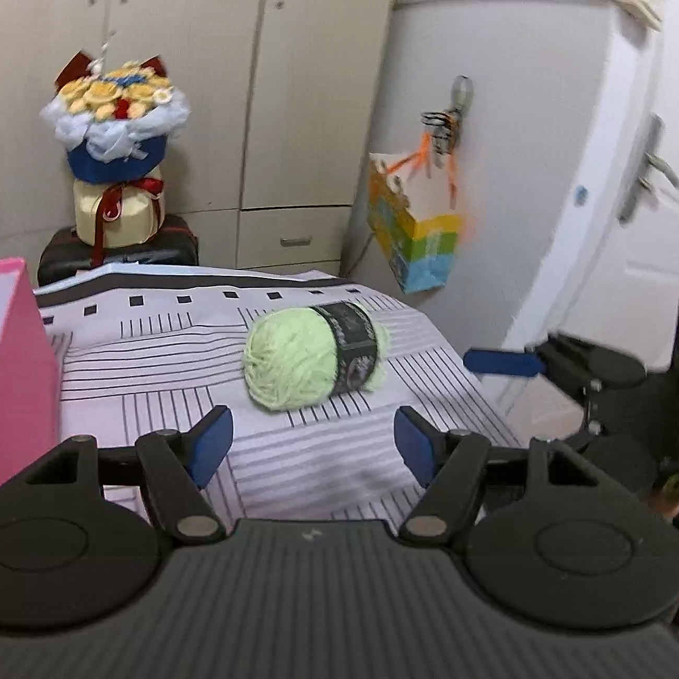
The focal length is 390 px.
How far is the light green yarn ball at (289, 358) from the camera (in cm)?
28.9
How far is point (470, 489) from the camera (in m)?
0.071
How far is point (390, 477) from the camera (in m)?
0.278
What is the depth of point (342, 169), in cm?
104.7
